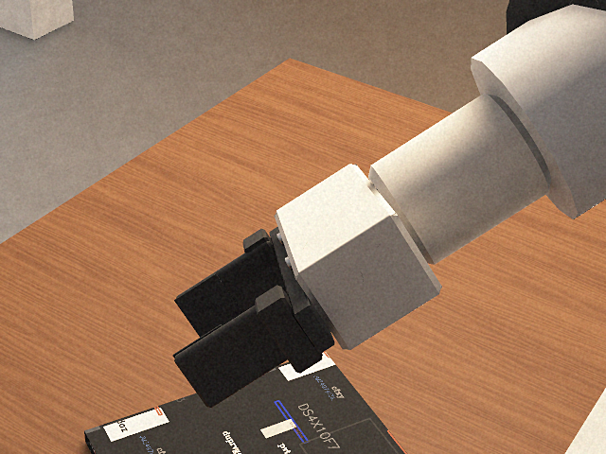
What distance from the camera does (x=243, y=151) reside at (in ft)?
3.81

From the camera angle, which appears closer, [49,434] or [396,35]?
[49,434]

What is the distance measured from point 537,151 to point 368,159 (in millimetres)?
776

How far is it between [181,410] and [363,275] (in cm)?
50.7

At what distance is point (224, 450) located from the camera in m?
0.81

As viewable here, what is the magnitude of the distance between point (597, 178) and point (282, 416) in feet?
1.64

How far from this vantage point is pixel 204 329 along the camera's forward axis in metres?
0.44

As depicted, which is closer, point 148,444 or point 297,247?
point 297,247

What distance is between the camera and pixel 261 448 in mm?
810

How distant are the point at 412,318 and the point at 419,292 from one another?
1.953 feet

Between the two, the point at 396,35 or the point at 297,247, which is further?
the point at 396,35

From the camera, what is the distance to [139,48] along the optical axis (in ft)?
9.58

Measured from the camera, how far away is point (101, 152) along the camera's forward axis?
2502mm

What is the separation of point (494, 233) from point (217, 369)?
71.8 centimetres

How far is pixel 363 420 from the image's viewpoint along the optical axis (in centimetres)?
83.6

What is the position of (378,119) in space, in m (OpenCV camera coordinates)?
(0.081, -0.116, 1.223)

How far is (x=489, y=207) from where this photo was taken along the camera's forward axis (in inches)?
15.14

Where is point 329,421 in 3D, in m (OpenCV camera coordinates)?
(0.020, 0.143, 0.834)

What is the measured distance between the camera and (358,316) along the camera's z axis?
14.25 inches

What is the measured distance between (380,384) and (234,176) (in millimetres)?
321

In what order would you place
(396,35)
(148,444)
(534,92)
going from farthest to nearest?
(396,35) → (148,444) → (534,92)

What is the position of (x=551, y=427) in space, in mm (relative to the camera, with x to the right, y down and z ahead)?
(187, 151, 852)

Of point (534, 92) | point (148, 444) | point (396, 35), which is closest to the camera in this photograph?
point (534, 92)
